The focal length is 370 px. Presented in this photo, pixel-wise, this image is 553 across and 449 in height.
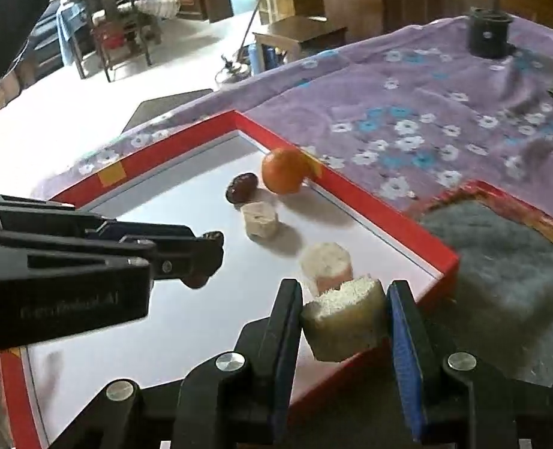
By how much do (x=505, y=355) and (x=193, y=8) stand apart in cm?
417.4

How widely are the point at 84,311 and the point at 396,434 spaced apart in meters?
0.147

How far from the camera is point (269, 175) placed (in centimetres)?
26.8

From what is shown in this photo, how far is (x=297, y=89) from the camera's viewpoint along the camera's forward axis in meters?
0.411

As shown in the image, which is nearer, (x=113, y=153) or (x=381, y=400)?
(x=381, y=400)

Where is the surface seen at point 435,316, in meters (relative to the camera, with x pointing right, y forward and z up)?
(0.087, 0.190, -0.054)

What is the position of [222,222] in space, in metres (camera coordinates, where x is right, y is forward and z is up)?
(-0.040, 0.269, 0.001)

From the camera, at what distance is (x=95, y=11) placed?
2346 mm

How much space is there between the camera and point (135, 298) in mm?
97

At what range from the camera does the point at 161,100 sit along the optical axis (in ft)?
3.563

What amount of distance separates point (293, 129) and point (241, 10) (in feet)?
12.407

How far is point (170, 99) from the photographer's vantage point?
107.7 cm

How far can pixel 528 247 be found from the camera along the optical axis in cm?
20.1

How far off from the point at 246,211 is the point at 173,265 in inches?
3.98

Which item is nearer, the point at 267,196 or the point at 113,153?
the point at 267,196

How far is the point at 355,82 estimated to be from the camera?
1.316ft

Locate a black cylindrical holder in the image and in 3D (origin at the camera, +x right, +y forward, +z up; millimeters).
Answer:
(489, 32), at (277, 385, 258)

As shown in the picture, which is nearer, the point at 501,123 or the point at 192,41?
the point at 501,123
